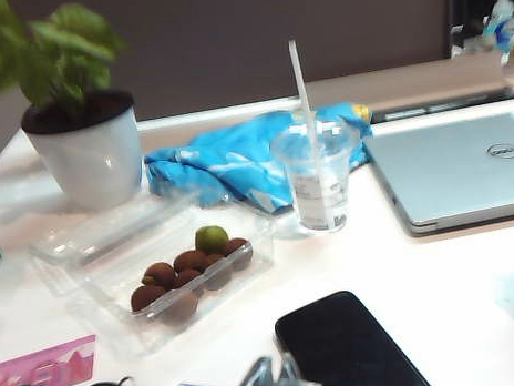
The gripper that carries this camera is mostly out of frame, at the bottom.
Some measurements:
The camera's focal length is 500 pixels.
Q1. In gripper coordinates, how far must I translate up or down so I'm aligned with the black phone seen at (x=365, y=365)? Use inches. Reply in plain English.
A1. Shift 9.6 in down.

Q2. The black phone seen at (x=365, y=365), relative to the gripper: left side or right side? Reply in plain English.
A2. Confirmed: right.

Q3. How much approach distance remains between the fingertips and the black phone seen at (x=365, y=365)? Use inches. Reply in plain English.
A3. About 8.3 in, forward only.

